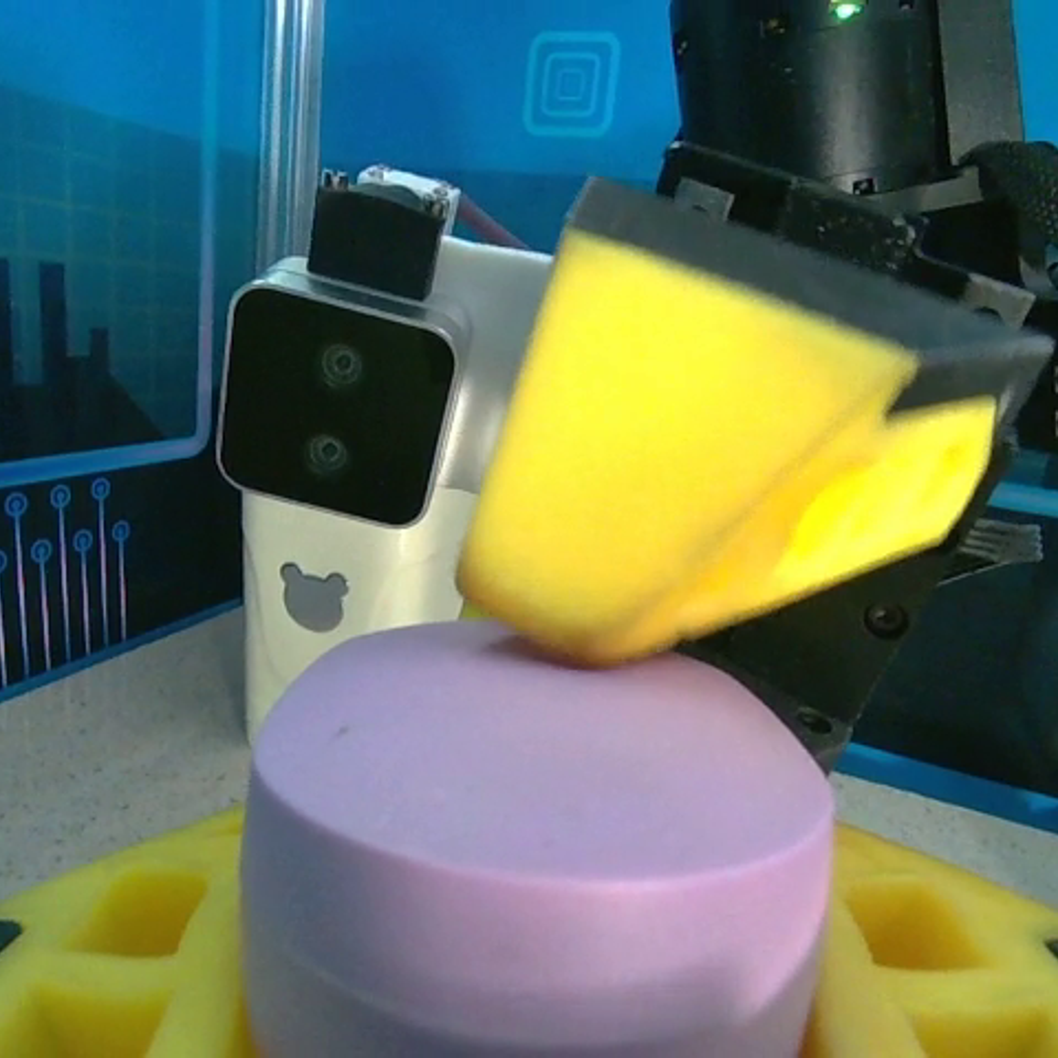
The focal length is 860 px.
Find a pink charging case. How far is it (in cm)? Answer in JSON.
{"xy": [512, 854], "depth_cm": 4.4}
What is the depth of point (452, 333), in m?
0.152
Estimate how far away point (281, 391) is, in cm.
15.6
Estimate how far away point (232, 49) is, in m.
0.706
